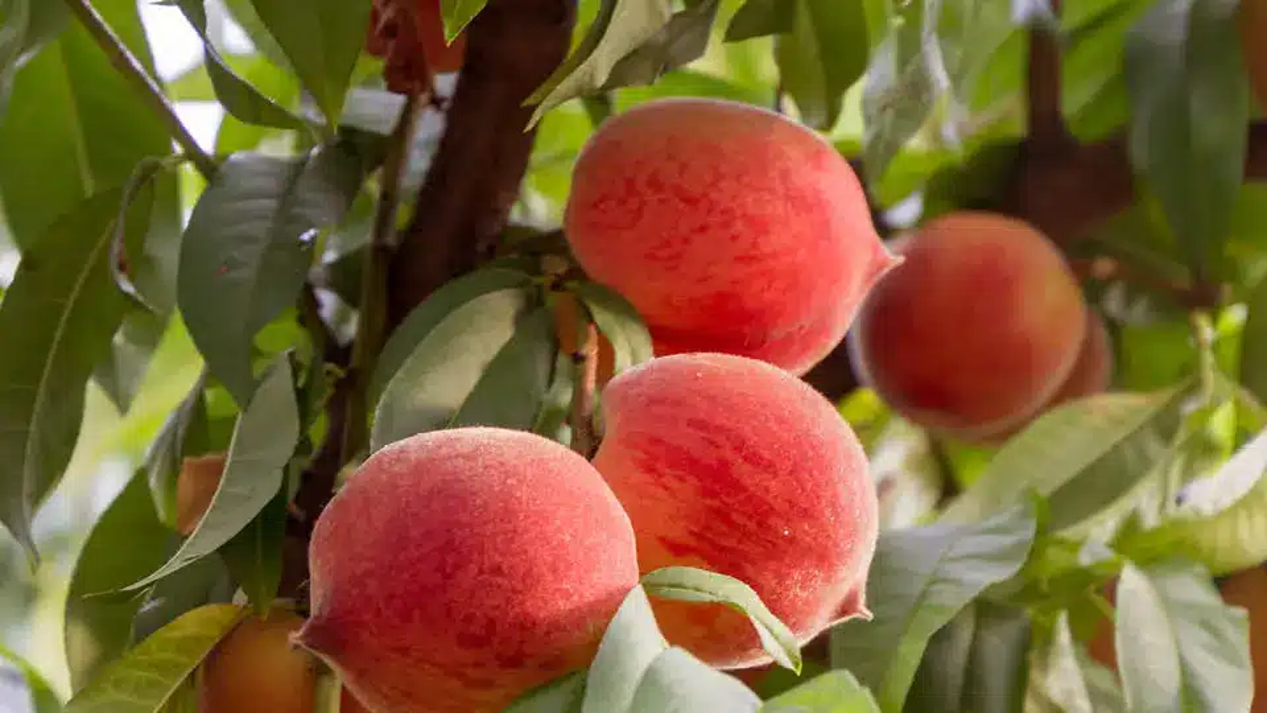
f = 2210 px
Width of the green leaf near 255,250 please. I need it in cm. Approximately 3.0 centimetres.
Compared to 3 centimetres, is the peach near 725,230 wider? Yes
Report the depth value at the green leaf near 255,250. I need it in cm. That's 52.4 centimetres.
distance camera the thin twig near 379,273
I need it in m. I'd estimate 0.556 metres.
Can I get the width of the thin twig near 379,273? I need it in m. 0.006 metres, roughly.
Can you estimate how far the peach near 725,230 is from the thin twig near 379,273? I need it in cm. I get 9.8 centimetres.
